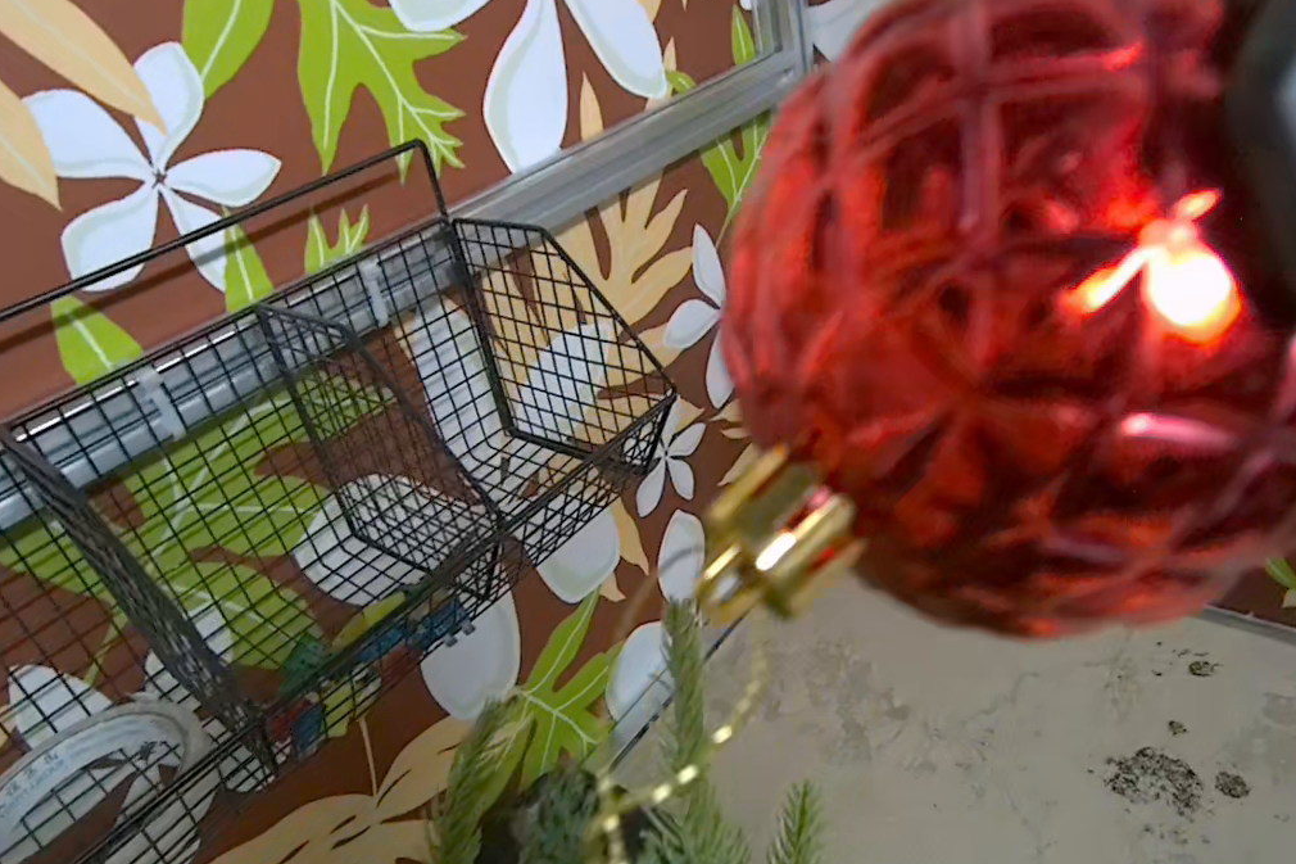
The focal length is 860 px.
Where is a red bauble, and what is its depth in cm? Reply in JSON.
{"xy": [1002, 348], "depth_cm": 5.8}
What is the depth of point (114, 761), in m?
0.363
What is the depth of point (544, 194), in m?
0.512
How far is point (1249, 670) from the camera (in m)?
0.613
